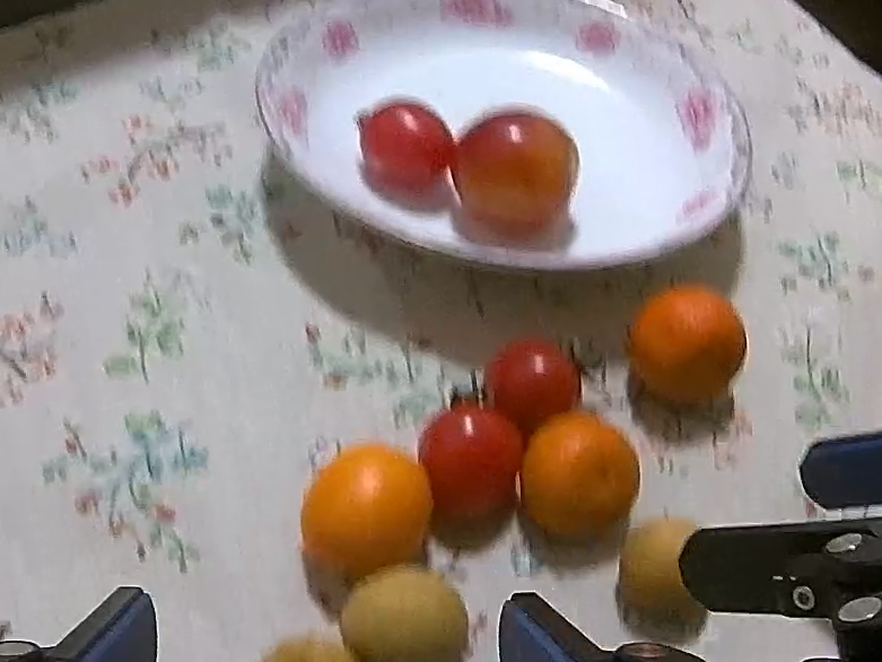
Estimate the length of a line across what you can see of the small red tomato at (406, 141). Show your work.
True size ≈ 3.7 cm
Opposite edges: (403, 101), (411, 208)
Apparent size = √((411 - 403)² + (208 - 101)²) = 107 px
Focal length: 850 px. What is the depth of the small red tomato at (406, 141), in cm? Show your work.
Distance = focal length × true size / apparent size = 850 × 3.7 / 107 = 29.4 cm
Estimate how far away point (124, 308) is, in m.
0.267
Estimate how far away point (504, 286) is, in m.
0.274
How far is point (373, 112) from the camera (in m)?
0.277
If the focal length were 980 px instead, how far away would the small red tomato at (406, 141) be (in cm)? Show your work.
Distance = focal length × true size / apparent size = 980 × 3.7 / 107 = 33.9 cm
